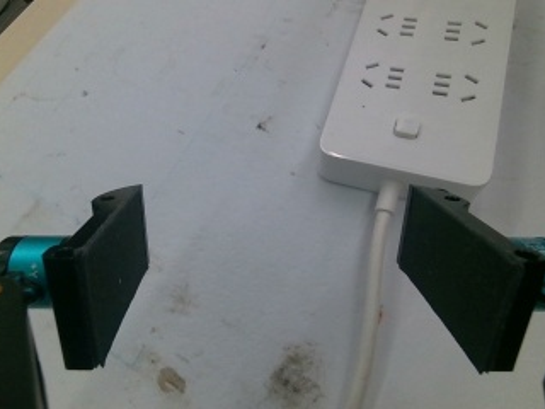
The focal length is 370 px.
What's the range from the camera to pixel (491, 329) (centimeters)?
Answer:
7.8 centimeters
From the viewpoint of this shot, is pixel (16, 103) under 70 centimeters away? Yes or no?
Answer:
yes
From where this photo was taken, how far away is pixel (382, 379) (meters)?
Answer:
0.183 meters
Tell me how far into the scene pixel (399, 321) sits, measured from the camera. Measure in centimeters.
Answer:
19.3 centimeters
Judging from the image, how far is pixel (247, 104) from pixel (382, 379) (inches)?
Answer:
7.4 inches
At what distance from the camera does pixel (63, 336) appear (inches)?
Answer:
2.8 inches
